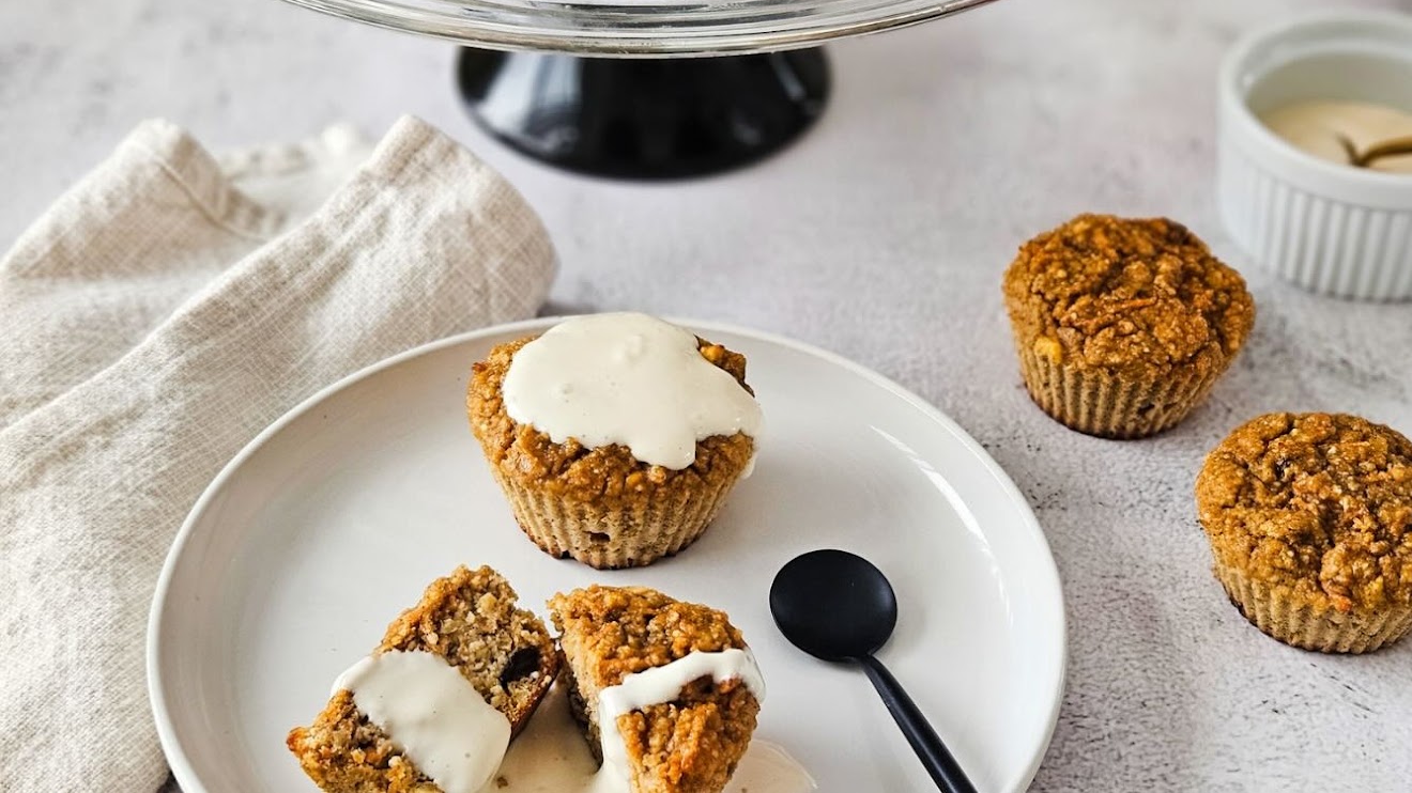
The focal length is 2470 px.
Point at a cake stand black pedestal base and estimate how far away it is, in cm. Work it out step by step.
Location: (646, 110)
Edges: (464, 103), (820, 110)
Size in the image = √((820 - 464)² + (110 - 103)²) = 356 px
Real size ≈ 10.7 cm
Distance from the camera = focal length · real size / size in the image = 2470 · 10.7 / 356 = 74.2 cm
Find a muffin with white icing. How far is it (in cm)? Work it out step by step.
Location: (615, 435)
Edges: (471, 424), (752, 448)
Size in the image = √((752 - 471)² + (448 - 424)²) = 282 px
Real size ≈ 6.7 cm
Distance from the camera = focal length · real size / size in the image = 2470 · 6.7 / 282 = 58.7 cm
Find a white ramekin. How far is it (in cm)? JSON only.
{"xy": [1349, 199], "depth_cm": 68.1}
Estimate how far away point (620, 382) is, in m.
0.586
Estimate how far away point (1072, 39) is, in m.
0.814
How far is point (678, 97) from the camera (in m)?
0.736
